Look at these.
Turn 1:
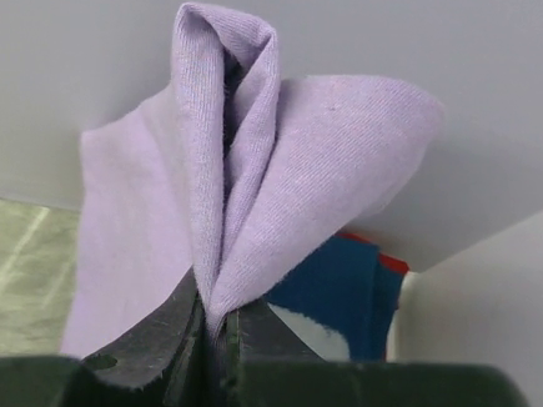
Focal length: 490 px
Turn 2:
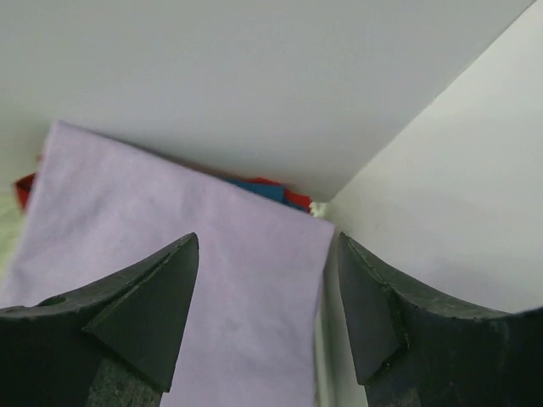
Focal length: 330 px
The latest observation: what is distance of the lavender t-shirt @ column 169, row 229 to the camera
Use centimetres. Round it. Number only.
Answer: 28
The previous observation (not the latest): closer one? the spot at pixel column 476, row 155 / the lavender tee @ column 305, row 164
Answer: lavender tee @ column 305, row 164
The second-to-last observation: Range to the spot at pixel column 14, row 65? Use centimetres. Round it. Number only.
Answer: 26
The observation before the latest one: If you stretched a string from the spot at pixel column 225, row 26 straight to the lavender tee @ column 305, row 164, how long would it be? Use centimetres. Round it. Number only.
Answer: 4
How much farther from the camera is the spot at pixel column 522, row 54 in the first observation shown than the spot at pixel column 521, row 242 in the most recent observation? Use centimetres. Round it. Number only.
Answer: 5
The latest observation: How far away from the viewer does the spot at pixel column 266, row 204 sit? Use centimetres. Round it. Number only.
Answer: 31
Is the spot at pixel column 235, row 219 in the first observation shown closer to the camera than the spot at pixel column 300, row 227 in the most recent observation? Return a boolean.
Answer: true
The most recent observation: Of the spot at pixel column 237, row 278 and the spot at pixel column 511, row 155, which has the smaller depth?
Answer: spot at pixel column 511, row 155
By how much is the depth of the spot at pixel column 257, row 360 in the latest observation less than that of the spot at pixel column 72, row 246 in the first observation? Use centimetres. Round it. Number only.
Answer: 14
